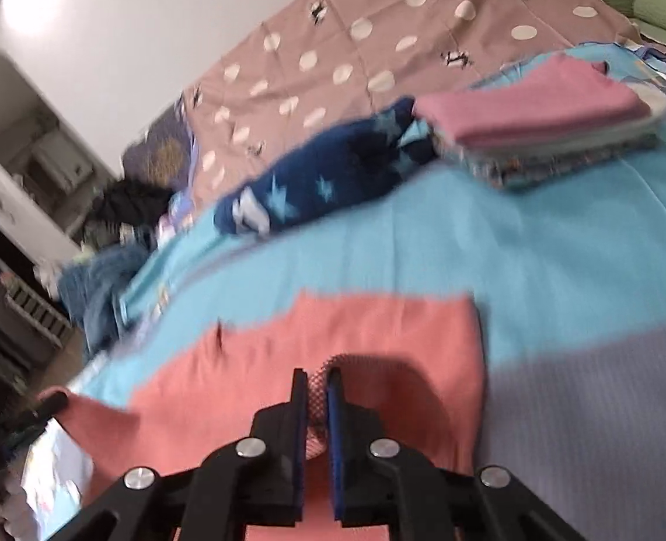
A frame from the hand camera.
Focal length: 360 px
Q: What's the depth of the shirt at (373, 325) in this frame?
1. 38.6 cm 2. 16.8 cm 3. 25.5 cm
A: 3.
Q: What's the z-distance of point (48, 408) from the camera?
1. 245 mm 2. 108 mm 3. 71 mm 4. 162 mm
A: 1.
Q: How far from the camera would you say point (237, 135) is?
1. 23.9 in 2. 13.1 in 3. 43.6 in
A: 3.
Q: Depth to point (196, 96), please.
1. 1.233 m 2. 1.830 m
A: 1.
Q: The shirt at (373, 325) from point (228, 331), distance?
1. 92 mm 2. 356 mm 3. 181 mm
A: 3.
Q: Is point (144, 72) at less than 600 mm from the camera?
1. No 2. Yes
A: 1.
